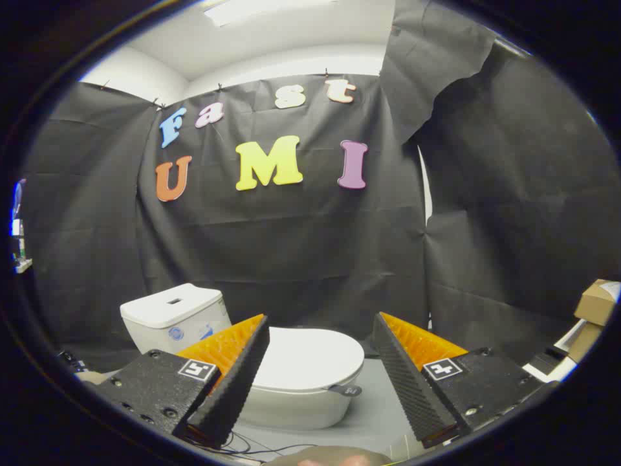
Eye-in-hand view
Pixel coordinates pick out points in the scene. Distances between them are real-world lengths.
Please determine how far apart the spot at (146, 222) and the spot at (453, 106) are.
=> About 202.4 cm, straight-line.
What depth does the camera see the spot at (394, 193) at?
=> Roughly 103.7 cm.
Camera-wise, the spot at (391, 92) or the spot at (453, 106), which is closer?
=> That would be the spot at (453, 106).
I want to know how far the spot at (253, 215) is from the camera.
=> The spot at (253, 215) sits about 119.3 cm away.
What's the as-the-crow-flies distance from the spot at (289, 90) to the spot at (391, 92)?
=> Around 71.2 cm.
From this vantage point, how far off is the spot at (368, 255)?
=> 115.7 cm from the camera.
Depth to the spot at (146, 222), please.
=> 122.2 cm or so.
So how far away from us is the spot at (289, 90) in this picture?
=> Roughly 114.9 cm from the viewpoint.
